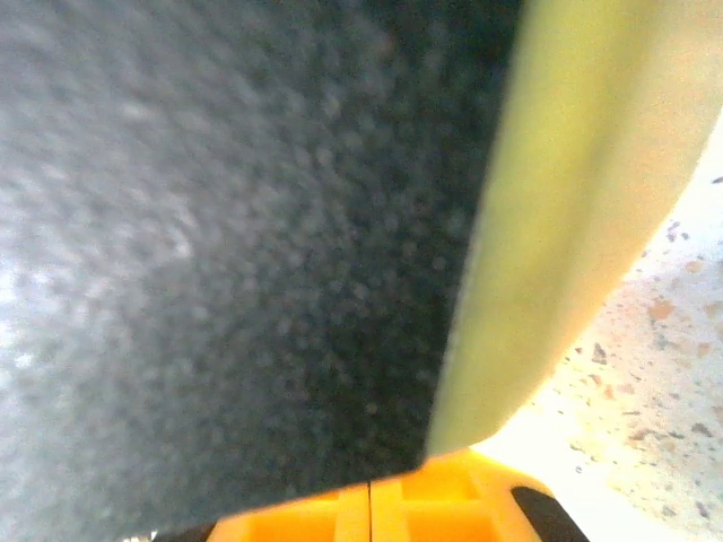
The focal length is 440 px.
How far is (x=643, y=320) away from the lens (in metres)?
0.07

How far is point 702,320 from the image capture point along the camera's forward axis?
0.07m

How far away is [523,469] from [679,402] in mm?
40

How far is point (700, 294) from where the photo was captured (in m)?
0.07

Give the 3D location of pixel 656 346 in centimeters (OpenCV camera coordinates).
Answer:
(4.8, 1.1, 7.1)

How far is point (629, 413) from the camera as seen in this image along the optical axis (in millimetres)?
77

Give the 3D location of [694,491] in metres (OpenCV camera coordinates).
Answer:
(0.054, 0.035, 0.071)

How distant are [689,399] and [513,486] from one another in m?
0.03

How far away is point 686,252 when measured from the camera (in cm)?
6.5

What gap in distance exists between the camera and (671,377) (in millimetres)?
70

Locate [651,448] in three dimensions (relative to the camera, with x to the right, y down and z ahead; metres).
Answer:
(0.050, 0.030, 0.075)

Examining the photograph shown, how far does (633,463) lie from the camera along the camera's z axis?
79 mm

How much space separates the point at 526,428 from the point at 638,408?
0.084ft

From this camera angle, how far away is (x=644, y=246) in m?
0.07

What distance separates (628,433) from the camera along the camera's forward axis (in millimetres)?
78

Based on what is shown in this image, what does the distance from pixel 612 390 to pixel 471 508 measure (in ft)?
0.13
